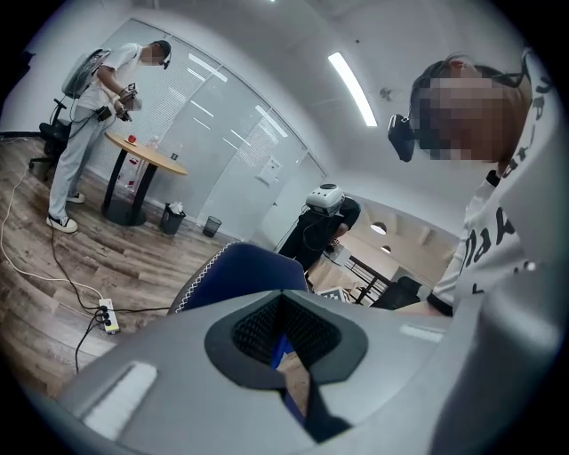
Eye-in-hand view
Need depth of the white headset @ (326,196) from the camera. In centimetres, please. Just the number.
123.3
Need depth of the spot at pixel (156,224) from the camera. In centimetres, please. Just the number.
129.4
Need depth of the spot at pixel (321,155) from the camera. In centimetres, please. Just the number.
287.3
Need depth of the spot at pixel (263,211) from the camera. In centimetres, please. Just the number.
268.2
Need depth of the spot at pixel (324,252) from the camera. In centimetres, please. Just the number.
180.6
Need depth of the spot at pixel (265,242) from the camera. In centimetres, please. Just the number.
309.7
